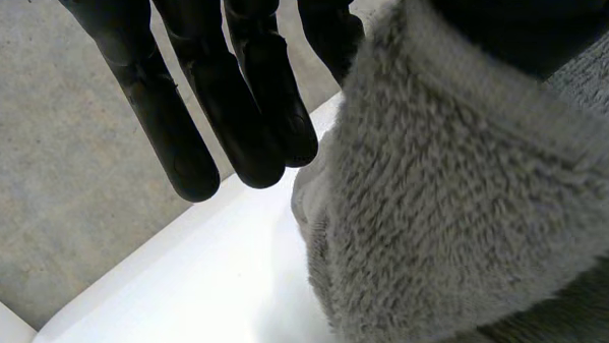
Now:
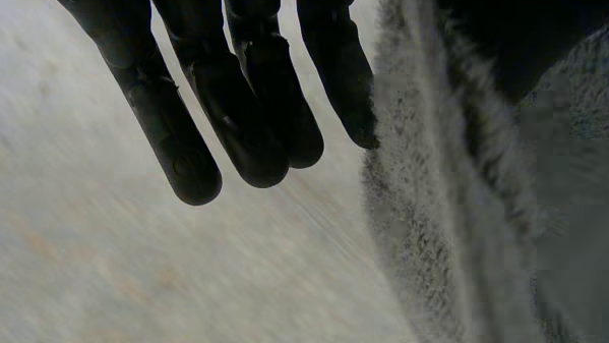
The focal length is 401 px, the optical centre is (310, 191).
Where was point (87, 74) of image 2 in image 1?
out of view
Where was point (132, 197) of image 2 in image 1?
out of view
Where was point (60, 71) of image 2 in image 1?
out of view
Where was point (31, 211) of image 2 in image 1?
out of view
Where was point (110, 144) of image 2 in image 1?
out of view
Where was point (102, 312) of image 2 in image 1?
out of view
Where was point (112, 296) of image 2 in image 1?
out of view
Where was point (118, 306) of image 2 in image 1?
out of view
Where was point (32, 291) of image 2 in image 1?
out of view
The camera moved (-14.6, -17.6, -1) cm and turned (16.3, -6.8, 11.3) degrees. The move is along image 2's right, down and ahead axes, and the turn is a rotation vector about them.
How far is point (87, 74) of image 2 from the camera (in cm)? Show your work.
Match in image 1: out of view, so can't triangulate
Depth ≈ 67.0 cm
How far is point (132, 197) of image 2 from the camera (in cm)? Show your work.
Match in image 1: out of view, so can't triangulate
Depth ≈ 65.5 cm
